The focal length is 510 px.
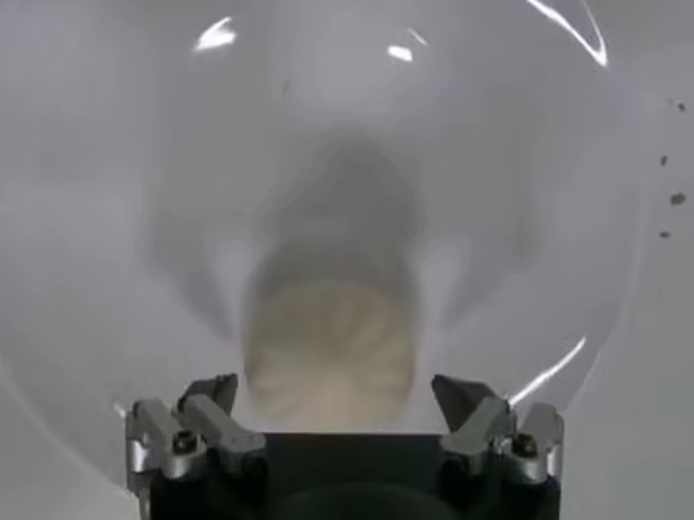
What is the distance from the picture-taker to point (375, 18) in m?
0.257

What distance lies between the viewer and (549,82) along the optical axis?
266 millimetres

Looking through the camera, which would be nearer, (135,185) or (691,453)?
(135,185)

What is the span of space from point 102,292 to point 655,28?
0.323 m

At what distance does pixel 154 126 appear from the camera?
0.795 feet

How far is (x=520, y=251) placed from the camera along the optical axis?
27.3 cm

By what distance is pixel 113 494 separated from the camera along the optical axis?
0.241 meters

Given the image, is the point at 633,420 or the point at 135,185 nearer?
the point at 135,185

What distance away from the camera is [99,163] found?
0.238 meters

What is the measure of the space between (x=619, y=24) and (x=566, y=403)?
20.7cm

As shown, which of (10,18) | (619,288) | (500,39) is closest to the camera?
(10,18)

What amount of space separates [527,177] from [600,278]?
0.067m

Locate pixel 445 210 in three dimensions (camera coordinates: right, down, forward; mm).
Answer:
(50, -25, 267)

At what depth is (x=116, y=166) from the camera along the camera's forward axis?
240 millimetres

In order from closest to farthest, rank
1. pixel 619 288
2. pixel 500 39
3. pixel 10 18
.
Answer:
pixel 10 18
pixel 500 39
pixel 619 288

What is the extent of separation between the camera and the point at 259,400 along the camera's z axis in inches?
9.81

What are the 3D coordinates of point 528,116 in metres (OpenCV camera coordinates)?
(0.092, -0.073, 0.269)

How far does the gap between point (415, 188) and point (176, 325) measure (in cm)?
13.8

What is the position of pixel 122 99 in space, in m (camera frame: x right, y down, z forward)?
(-0.107, -0.077, 0.238)

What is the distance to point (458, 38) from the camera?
0.861ft

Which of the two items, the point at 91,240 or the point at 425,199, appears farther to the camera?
the point at 425,199

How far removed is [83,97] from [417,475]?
0.215 metres

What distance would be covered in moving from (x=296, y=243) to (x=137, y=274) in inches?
3.13
